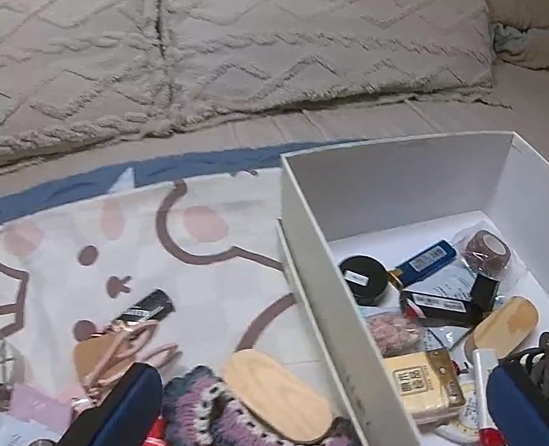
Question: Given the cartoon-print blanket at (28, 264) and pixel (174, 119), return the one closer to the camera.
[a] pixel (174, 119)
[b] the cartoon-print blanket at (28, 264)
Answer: b

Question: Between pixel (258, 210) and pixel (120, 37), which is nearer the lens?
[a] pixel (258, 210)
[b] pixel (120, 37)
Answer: a

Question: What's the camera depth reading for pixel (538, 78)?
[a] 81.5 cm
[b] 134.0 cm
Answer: a

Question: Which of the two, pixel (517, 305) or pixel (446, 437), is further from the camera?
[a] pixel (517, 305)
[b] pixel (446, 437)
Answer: a

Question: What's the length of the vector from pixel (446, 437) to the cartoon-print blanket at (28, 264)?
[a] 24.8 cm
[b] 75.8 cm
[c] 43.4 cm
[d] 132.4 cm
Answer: c

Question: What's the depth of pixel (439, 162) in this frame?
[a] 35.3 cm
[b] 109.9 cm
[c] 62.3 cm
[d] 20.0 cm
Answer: a

